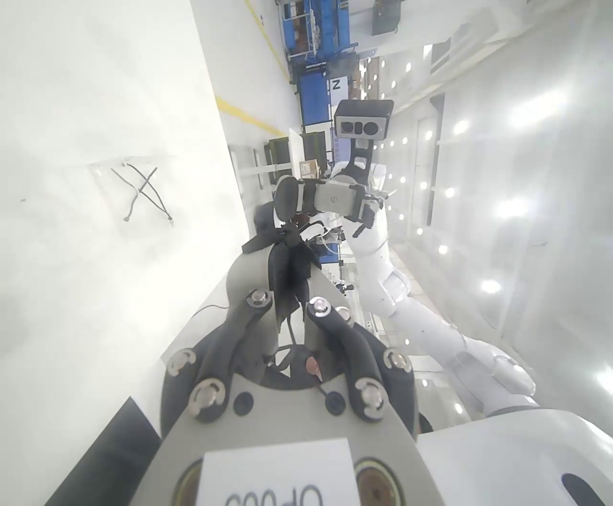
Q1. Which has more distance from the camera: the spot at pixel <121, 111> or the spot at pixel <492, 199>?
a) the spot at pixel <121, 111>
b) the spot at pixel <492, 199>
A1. b) the spot at pixel <492, 199>

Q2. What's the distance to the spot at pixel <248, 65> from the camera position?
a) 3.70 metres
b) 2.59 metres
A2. b) 2.59 metres

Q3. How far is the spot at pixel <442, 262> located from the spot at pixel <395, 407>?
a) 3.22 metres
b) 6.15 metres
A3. b) 6.15 metres

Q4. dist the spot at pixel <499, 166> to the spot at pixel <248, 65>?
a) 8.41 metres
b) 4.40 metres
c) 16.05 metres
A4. b) 4.40 metres

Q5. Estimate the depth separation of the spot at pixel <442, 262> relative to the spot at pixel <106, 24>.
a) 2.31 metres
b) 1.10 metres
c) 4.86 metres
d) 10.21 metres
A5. c) 4.86 metres

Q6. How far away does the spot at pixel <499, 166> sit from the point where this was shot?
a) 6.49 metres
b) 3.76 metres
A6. b) 3.76 metres

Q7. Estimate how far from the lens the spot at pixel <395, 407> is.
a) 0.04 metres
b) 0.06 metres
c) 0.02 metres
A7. b) 0.06 metres

